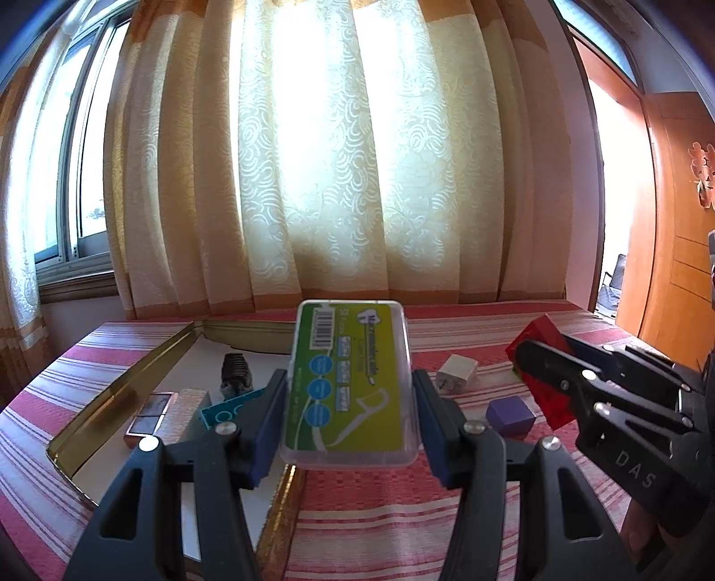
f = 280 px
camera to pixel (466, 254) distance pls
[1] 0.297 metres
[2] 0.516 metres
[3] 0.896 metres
[2] 0.516 metres
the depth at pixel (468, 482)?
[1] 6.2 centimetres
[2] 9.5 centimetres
[1] 6.2 centimetres
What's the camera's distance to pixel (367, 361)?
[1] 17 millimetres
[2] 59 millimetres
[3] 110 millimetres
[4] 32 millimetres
[3] 110 millimetres
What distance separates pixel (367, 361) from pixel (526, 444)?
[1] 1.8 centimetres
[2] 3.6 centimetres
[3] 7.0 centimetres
[3] 7.0 centimetres
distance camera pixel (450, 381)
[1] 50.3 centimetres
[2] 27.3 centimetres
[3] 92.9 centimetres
[2] 27.3 centimetres
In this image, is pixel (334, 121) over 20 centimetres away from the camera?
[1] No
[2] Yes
[2] Yes
